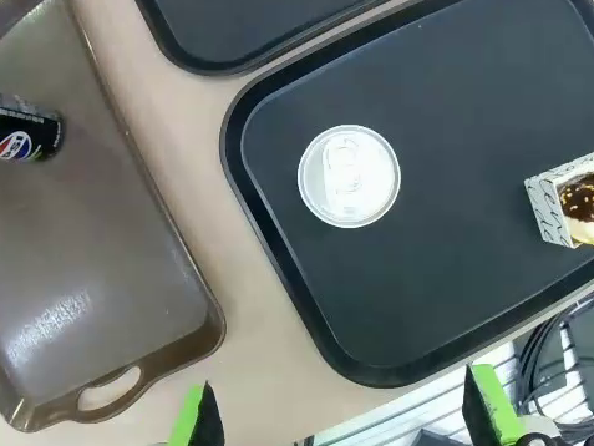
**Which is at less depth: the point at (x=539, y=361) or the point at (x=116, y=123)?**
the point at (x=116, y=123)

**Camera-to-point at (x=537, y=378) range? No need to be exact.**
47 cm

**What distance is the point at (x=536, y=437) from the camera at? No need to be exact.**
9 cm

